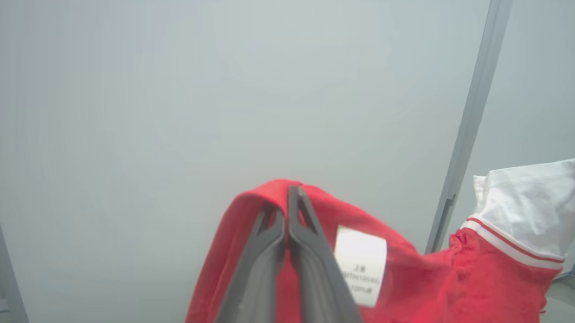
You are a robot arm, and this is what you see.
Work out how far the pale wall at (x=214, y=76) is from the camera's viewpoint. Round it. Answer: around 0.42 metres
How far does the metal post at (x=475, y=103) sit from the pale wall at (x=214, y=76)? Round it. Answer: around 0.55 metres
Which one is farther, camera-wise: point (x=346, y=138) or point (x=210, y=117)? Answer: point (x=346, y=138)
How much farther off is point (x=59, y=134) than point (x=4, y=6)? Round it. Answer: around 0.07 metres
